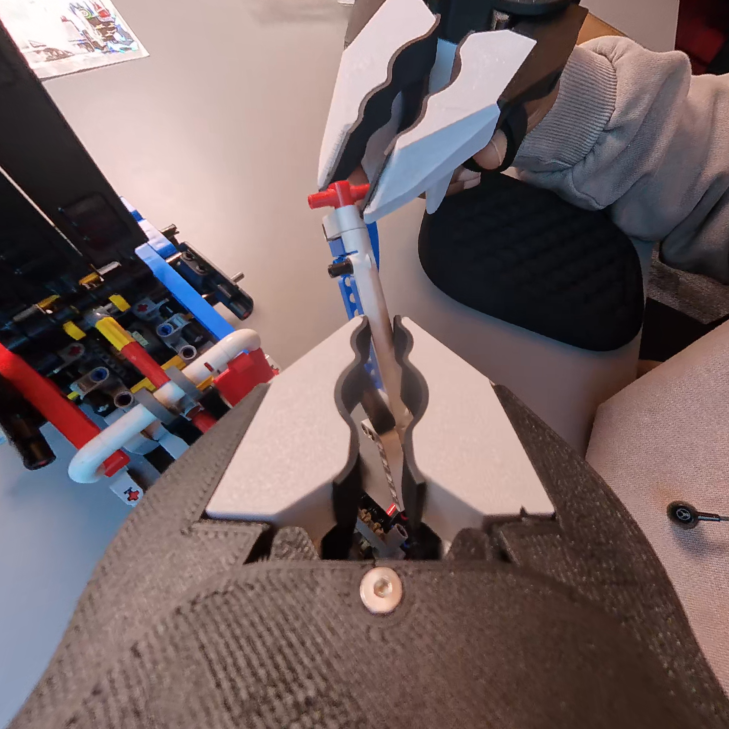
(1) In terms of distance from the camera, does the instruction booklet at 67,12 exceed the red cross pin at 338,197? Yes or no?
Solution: Yes.
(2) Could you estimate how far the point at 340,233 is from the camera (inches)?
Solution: 4.9 inches.
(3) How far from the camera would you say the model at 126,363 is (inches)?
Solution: 6.4 inches.
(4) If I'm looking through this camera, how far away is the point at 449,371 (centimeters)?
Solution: 9.9 centimeters.
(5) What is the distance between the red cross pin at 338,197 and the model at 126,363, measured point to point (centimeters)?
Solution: 12.1 centimeters.
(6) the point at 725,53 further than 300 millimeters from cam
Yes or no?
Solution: Yes.
